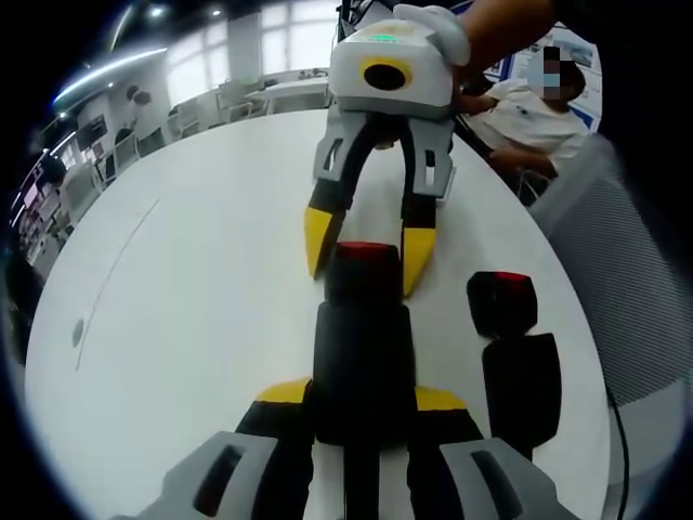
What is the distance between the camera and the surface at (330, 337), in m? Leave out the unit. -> 0.113
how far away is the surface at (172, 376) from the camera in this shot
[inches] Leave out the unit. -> 4.4
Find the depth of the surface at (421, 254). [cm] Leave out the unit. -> 14.5
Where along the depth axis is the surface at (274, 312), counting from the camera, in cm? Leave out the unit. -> 15.0
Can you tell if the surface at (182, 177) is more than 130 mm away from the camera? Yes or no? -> Yes
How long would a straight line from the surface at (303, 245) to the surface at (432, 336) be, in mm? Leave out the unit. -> 125
